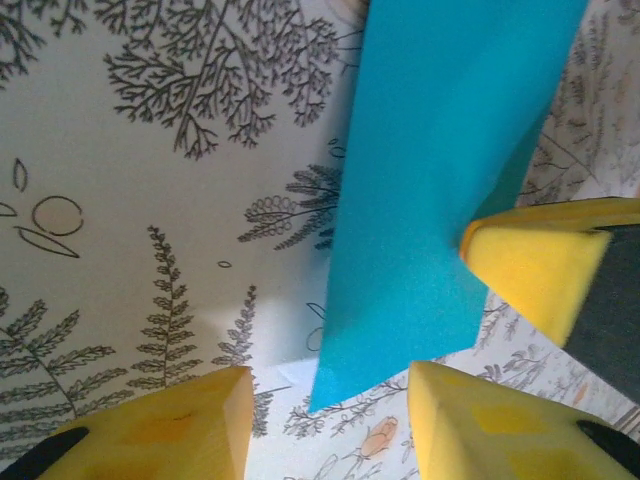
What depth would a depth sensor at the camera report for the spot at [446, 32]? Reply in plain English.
It's 10.6 centimeters away.
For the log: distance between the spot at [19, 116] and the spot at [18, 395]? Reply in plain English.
Roughly 5.1 centimeters in a straight line.
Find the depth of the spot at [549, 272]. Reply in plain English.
The spot at [549, 272] sits about 11.1 centimeters away.
